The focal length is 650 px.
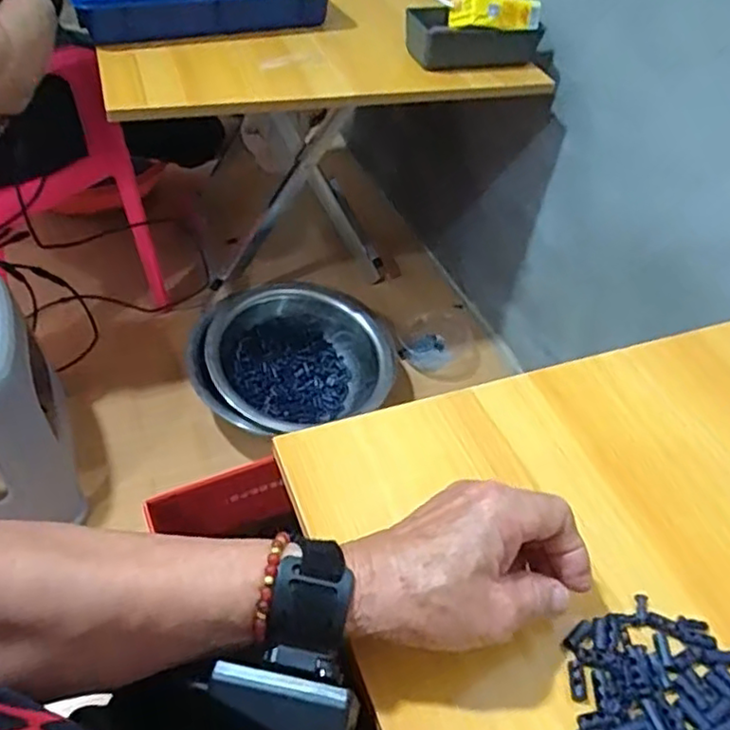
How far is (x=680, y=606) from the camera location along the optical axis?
40.1 cm

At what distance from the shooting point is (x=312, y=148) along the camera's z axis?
40.51 inches

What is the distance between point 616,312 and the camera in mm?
969

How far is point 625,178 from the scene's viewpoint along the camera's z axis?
3.034 feet

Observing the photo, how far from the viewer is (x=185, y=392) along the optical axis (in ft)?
3.66

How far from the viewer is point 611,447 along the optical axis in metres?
0.48

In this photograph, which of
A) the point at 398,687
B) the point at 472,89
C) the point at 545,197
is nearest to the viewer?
the point at 398,687

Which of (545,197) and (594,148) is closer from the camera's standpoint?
(594,148)

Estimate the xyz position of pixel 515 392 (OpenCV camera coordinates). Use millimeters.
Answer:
(112, 20, 496)

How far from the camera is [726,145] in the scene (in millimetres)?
776

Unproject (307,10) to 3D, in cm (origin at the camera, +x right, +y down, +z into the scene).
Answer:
(-8.3, -50.8, 91.6)

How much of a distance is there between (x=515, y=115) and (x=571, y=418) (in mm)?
1068

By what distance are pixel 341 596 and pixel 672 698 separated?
196mm

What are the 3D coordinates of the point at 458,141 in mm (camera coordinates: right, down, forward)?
(209, -504, 1467)

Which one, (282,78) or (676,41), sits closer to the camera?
(676,41)

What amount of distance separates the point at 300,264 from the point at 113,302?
395 mm

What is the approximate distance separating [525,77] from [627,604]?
0.75 meters

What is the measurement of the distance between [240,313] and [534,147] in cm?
56.2

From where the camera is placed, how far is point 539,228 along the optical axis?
109.6 cm

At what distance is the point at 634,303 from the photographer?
0.94 meters

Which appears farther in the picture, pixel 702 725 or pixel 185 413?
pixel 185 413

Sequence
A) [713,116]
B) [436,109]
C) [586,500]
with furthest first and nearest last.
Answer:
[436,109] → [713,116] → [586,500]

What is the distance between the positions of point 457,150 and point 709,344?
102.6cm
